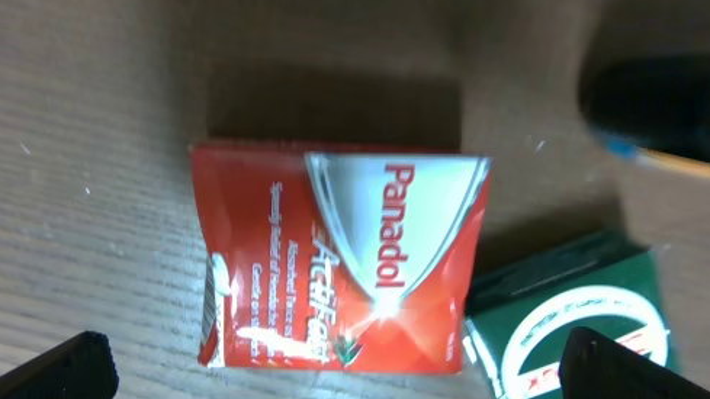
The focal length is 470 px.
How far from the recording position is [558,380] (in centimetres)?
8.6

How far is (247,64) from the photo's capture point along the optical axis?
15.2 cm

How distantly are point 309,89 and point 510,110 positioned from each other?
0.069 metres

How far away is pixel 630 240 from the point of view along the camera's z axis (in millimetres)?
182

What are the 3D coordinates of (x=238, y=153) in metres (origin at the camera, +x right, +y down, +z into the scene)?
(-0.032, -0.013, 0.129)

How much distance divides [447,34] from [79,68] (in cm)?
12.2

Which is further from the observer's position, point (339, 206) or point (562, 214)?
point (562, 214)

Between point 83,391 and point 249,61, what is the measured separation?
10.7cm

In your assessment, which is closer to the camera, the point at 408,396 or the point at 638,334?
the point at 638,334

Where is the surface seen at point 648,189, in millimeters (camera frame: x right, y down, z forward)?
(107, -4, 178)

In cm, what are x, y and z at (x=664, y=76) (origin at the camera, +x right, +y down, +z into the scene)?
(8.4, -3.4, 13.2)

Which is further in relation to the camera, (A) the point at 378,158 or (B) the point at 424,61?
(B) the point at 424,61

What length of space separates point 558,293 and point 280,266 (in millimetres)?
90

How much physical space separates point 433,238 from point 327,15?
7.9 centimetres

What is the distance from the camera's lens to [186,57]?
0.150 meters

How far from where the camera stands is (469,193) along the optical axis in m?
0.138

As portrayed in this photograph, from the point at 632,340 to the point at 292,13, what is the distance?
0.511 feet

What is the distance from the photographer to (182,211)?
0.162m

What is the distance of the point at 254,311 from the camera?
137 mm

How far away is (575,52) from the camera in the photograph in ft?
0.534

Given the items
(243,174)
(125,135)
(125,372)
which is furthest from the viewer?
(125,372)

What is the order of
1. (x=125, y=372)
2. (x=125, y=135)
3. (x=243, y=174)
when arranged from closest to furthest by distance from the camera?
(x=243, y=174) → (x=125, y=135) → (x=125, y=372)

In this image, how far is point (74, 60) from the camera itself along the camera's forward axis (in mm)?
146
